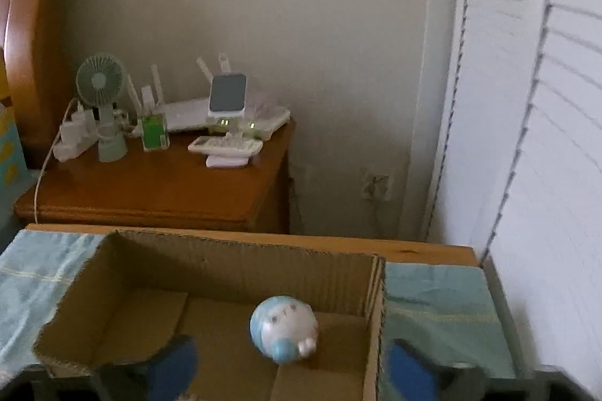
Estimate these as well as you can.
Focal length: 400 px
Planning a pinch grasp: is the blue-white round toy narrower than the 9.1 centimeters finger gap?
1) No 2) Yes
2)

